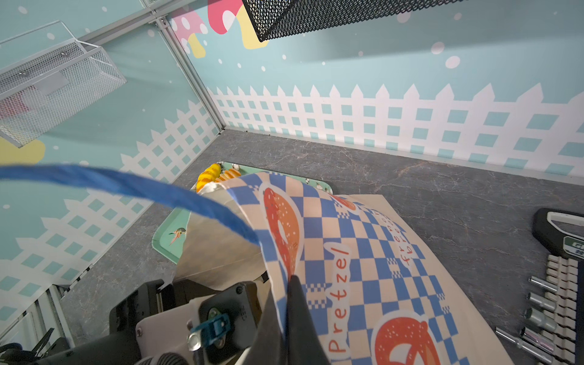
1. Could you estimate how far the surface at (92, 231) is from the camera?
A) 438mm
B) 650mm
B) 650mm
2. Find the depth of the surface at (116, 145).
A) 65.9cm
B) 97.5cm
A) 65.9cm
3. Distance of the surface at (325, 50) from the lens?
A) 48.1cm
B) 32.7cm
A) 48.1cm
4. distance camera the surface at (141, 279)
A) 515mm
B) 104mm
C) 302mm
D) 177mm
A) 515mm
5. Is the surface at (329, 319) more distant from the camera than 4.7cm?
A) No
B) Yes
B) Yes
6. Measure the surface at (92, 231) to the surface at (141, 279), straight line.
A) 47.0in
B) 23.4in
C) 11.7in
C) 11.7in
